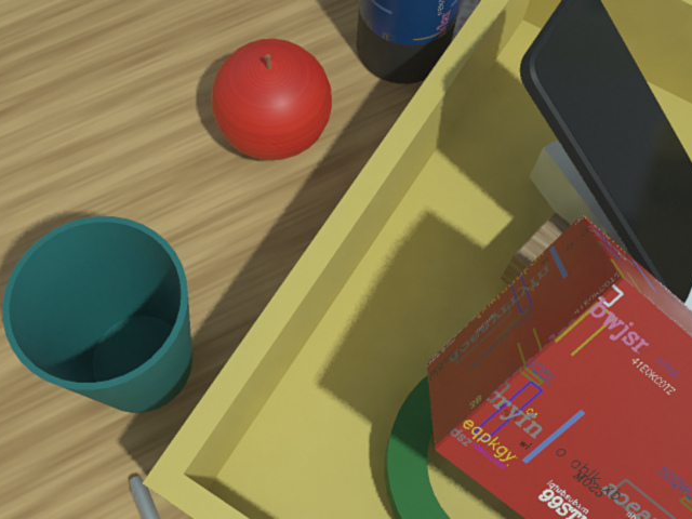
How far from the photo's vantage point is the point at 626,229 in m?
0.400

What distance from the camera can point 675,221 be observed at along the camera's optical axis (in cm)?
42.6

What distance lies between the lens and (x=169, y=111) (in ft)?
1.725

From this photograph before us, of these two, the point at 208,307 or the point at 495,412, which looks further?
the point at 208,307

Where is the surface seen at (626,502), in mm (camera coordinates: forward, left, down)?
(322, -106, 91)

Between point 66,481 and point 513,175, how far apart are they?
30.5 centimetres

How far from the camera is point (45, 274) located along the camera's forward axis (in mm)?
394

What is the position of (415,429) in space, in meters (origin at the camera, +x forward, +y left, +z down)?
(0.426, -0.035, 0.085)

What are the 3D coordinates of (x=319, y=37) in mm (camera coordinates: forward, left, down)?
(550, 17, -144)

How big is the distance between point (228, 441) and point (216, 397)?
47 millimetres

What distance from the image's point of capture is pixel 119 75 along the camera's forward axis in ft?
1.755

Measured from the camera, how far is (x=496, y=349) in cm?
32.7

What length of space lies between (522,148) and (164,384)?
25.7cm

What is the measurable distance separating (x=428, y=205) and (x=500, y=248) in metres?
0.048

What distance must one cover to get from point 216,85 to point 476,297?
18.9 centimetres

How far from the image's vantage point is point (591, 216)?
46.5 cm

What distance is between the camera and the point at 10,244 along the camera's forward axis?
1.603ft

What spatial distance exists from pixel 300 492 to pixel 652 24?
33.2 centimetres

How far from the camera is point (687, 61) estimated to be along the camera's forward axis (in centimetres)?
50.6
